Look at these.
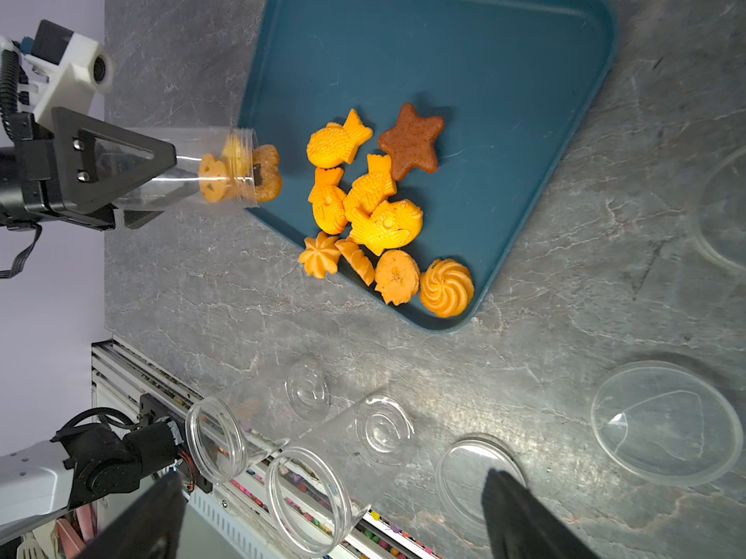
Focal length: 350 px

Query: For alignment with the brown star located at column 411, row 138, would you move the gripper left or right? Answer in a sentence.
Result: For alignment with the brown star located at column 411, row 138, the direction of travel is right.
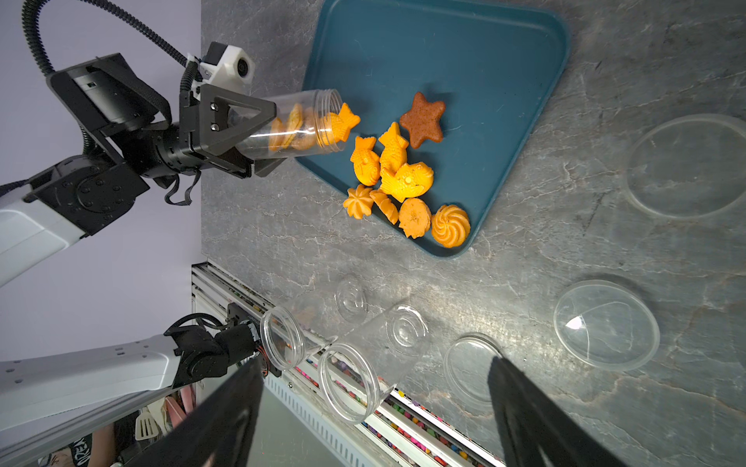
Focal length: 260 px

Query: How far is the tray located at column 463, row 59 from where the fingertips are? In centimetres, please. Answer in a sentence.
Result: The Euclidean distance from the gripper fingertips to the tray located at column 463, row 59 is 27.7 centimeters.
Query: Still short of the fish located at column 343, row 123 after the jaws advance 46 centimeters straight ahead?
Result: no
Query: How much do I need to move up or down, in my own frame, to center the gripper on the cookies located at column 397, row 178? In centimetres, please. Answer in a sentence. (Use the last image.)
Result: For the arm to point straight at the cookies located at column 397, row 178, its up/down shift in the gripper's own frame is 0.5 centimeters up.
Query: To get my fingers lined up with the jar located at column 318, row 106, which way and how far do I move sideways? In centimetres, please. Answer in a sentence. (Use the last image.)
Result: Compared with the fingertips, the jar located at column 318, row 106 sits off to the side by 5.8 centimeters to the left.
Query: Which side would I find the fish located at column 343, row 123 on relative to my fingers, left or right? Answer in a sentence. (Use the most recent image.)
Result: Relative to the end effector, the fish located at column 343, row 123 falls on the left.
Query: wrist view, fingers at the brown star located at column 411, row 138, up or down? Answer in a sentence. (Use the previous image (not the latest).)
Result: For the jaws to point directly at the brown star located at column 411, row 138, the camera frame direction is up.
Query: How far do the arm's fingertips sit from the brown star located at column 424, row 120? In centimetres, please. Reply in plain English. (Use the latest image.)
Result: Distance from the fingertips to the brown star located at column 424, row 120: 23.8 centimeters.
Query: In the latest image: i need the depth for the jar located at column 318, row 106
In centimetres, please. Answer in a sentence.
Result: Looking through the camera, the jar located at column 318, row 106 is about 25.5 centimeters away.
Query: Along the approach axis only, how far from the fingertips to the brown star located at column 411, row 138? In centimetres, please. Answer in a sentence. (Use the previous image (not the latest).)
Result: Along the gripper's pointing direction, the brown star located at column 411, row 138 lies ahead of the fingertips by 22.1 centimeters.
